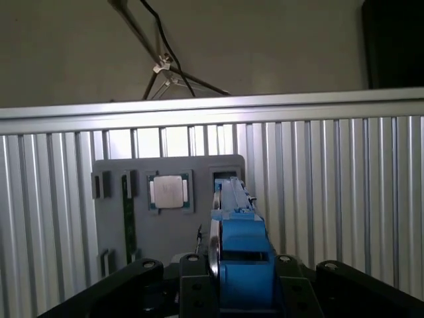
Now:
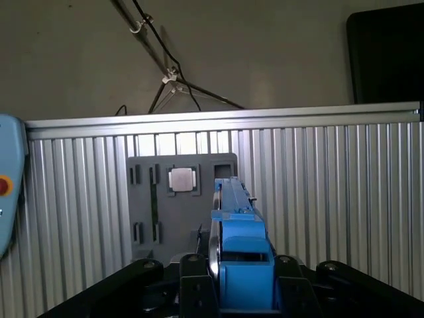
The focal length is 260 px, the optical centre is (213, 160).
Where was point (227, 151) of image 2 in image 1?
[231, 152]
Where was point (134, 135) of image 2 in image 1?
[103, 130]
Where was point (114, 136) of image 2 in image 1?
[76, 132]
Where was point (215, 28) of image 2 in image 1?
[214, 14]
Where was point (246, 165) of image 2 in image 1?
[257, 170]
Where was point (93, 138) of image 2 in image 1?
[49, 134]
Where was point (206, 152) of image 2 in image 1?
[202, 153]
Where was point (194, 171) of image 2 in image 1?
[185, 181]
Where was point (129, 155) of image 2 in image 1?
[97, 158]
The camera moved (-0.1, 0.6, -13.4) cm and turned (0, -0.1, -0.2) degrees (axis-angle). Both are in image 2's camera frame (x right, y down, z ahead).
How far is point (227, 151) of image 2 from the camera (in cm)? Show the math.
In image 1: (231, 152)
Lens distortion: small
Corrected for the turn = (231, 152) rotated by (0, 0.1, 0.2) degrees = (231, 152)
Shift in x = 231 - 227 = 4 px, too small to triangulate
Depth: about 49.2 cm
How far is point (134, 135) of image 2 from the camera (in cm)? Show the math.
In image 1: (103, 130)
Lens distortion: small
Corrected for the turn = (103, 130) rotated by (0, 0.1, 0.2) degrees = (104, 130)
Shift in x = 104 - 134 = -30 px
Pixels from centre = 104 - 213 = -109 px
Depth = (focal length * move right - pixels from centre * move ahead) / shift = (260 * (-0.1) - (-109) * (-13.4)) / (-30) = (-26 - 1460.6) / (-30) = -1486.6 / (-30) = 49.6 cm
